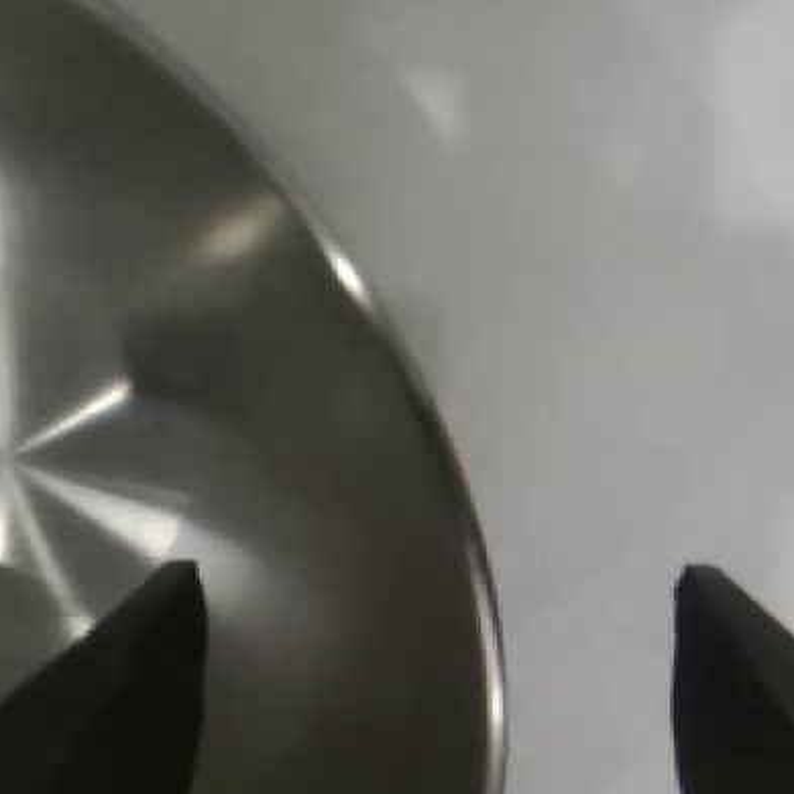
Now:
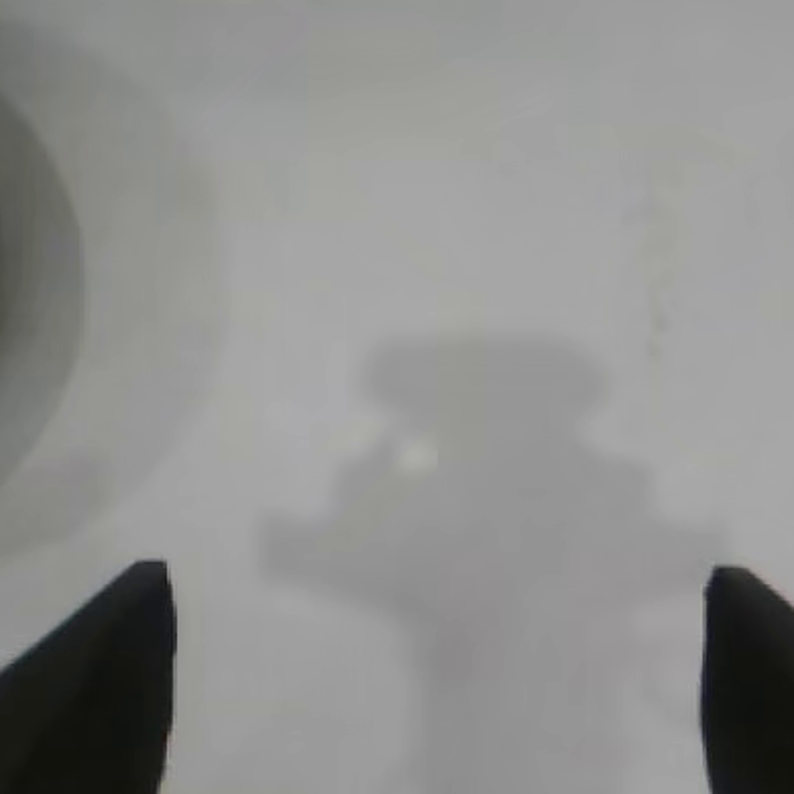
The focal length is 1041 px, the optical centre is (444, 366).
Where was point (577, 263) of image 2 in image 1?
out of view
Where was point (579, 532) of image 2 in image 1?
out of view
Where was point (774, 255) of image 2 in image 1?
out of view
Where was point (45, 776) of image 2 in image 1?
on the gripper
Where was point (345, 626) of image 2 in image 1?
out of view
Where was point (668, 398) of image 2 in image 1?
out of view
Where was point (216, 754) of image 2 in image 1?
out of view
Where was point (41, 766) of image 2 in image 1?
on the gripper
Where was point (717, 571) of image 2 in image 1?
on the gripper
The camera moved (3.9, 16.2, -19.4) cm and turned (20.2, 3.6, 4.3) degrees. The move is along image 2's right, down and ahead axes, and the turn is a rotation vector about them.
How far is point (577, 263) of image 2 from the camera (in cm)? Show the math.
In image 1: out of view, so can't triangulate
Depth by eye ≈ 39.4 cm
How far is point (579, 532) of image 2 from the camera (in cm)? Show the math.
In image 1: out of view, so can't triangulate
Depth by eye ≈ 38.4 cm
